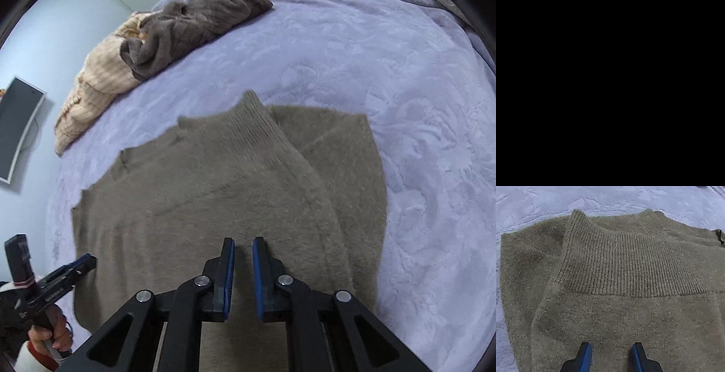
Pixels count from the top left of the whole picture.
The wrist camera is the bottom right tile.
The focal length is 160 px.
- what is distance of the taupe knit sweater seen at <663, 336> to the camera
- Relative to the camera, the taupe knit sweater seen at <663, 336> sits at a depth of 122 mm.
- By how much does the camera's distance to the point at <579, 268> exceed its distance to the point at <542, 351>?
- Taking the point at <542, 351> as the reference, the point at <579, 268> is farther away by 39 mm.
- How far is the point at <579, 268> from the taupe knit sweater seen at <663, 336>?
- From the point at <579, 268> to the taupe knit sweater seen at <663, 336> it is 89 mm.
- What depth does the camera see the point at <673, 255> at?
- Along the camera's viewing axis, the point at <673, 255> is 171 mm out.
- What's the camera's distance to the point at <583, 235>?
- The estimated depth of the point at <583, 235> from the camera is 155 mm.
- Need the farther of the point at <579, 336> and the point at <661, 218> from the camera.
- From the camera's viewpoint, the farther of the point at <579, 336> and the point at <661, 218> is the point at <661, 218>.
